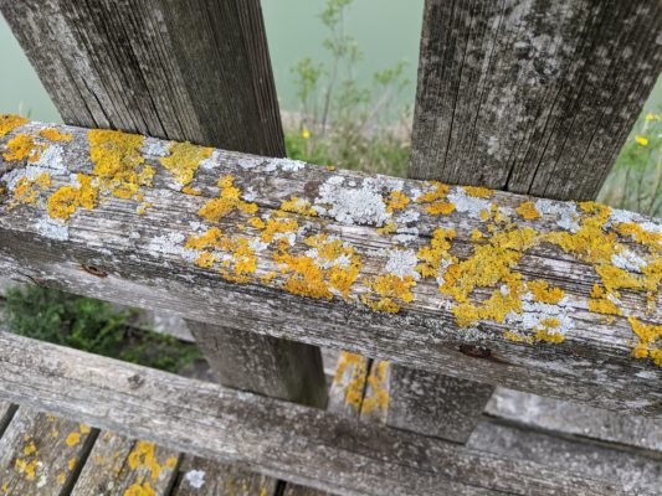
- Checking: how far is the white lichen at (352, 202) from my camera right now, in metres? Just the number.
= 0.419
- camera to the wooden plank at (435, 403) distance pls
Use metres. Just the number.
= 0.597
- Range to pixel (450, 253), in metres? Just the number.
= 0.400
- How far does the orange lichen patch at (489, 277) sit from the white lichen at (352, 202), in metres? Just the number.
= 0.096
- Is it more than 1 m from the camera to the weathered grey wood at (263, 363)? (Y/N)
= N
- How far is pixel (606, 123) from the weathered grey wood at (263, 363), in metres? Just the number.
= 0.382
